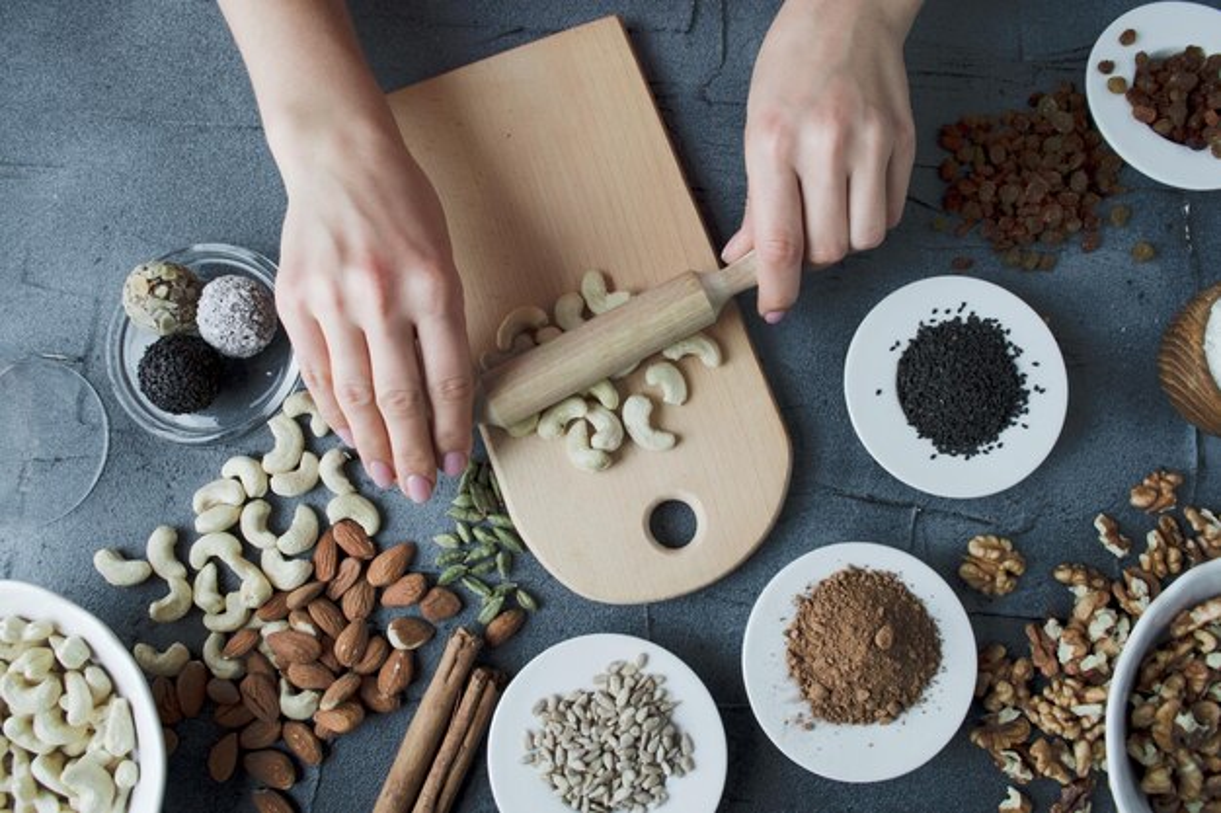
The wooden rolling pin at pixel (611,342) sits 798 mm from the camera.
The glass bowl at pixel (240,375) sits 858 mm from the camera.
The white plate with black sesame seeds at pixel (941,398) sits 833 mm from the camera.
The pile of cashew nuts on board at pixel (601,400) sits 819 mm from the camera.
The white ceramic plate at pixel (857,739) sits 821 mm from the camera.
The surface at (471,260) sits 834 mm from the camera.
